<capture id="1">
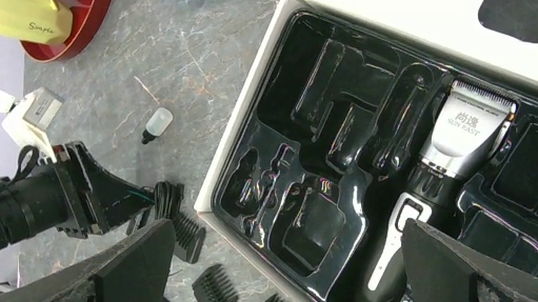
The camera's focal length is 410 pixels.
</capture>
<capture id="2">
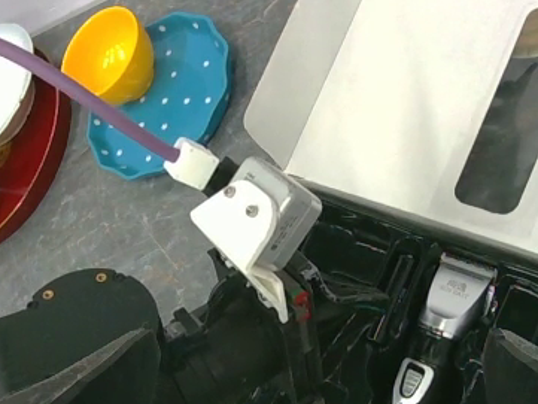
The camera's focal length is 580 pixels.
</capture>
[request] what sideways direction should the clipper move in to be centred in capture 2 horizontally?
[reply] left
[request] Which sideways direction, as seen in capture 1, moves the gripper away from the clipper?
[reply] left
